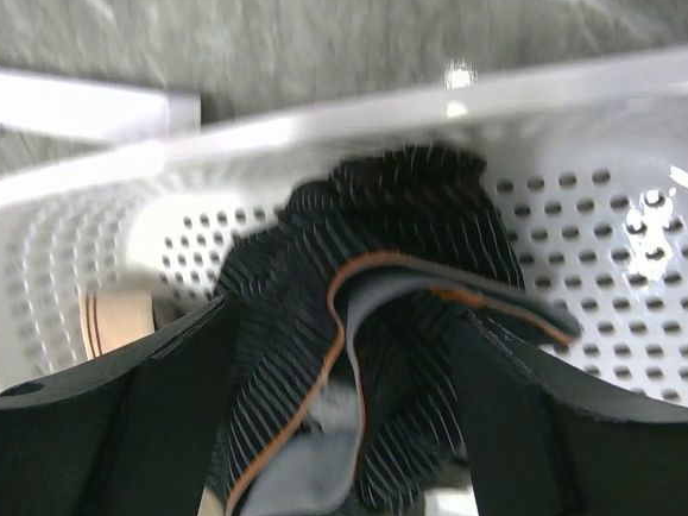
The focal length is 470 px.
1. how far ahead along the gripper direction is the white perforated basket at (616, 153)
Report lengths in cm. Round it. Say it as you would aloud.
Six centimetres
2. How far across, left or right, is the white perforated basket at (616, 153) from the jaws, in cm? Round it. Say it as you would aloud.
Right: ten centimetres
